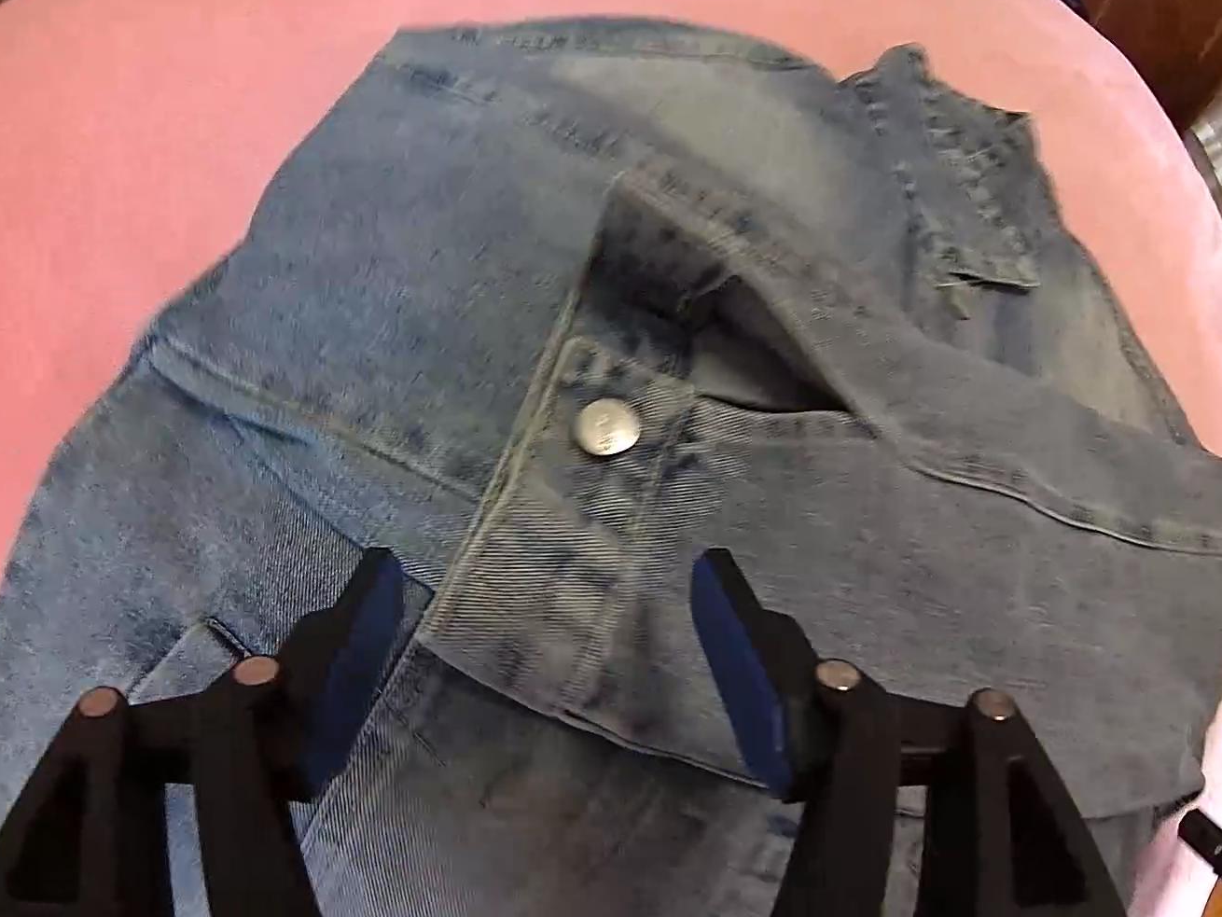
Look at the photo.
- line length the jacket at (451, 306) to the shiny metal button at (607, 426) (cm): 6.3
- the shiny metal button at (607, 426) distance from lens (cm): 16.8
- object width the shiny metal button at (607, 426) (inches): 0.8
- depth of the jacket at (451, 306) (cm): 18.3
